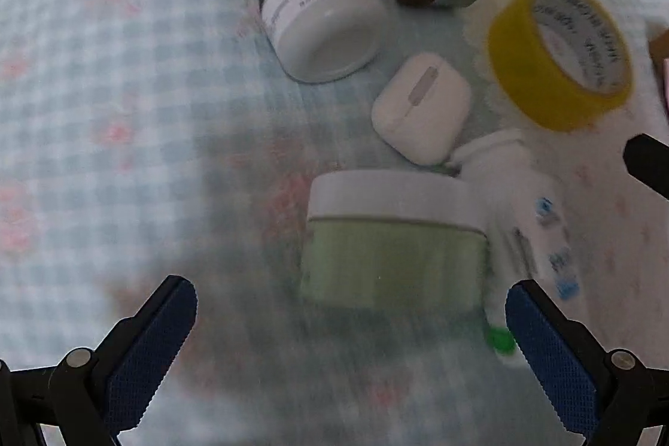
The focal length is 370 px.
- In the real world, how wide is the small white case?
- 40 millimeters.
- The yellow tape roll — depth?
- 209 millimeters.
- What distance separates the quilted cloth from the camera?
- 138 millimeters.
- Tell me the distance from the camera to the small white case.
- 162 millimeters.
